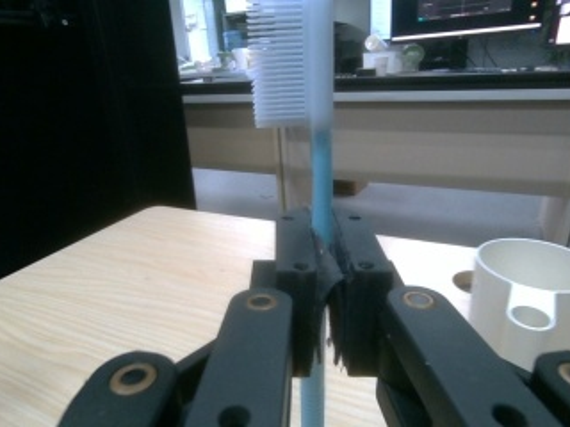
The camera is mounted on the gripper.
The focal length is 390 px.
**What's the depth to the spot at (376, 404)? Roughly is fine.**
roughly 0.3 metres

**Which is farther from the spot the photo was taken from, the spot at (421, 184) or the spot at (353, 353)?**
the spot at (421, 184)

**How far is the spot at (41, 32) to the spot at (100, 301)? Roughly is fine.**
roughly 1.2 metres

